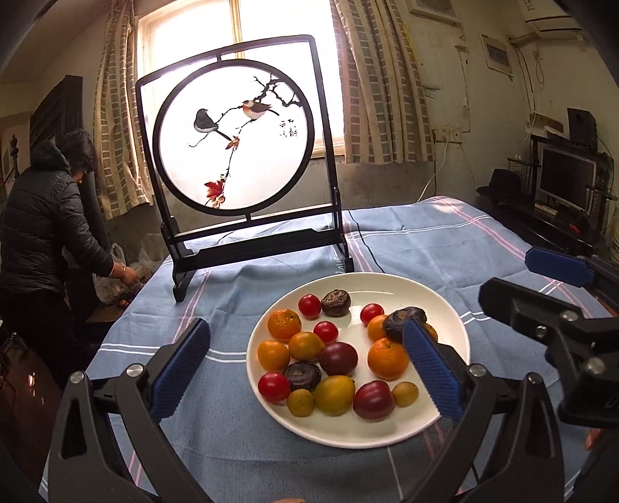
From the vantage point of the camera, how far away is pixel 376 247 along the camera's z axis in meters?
0.492

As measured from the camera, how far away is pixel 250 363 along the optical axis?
0.232 metres

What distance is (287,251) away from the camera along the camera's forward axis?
1.554 feet

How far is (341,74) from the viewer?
2.528 ft

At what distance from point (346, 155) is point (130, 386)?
3.293 feet

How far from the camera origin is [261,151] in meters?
0.395

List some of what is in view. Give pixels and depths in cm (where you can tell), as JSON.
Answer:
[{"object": "monitor", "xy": [565, 182]}, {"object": "blue striped tablecloth", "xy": [426, 240], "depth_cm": 48.8}, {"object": "black jacket", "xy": [43, 217]}, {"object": "white plate", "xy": [445, 321], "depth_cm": 25.3}, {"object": "black framed bird screen", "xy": [236, 136], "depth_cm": 37.3}]

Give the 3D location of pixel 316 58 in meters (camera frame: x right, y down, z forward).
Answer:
(0.018, -0.345, 0.314)

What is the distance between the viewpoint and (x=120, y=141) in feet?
2.597

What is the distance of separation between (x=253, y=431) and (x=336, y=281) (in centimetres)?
23.8

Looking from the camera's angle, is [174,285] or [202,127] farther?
[174,285]

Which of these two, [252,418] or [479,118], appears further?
[479,118]

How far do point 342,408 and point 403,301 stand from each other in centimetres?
18.6

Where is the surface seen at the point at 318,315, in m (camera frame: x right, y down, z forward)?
(0.017, 0.086, 0.329)

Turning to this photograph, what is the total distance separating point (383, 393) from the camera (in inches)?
6.96

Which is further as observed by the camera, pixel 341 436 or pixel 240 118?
pixel 240 118

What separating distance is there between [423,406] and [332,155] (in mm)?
403

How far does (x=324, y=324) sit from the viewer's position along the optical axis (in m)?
0.280
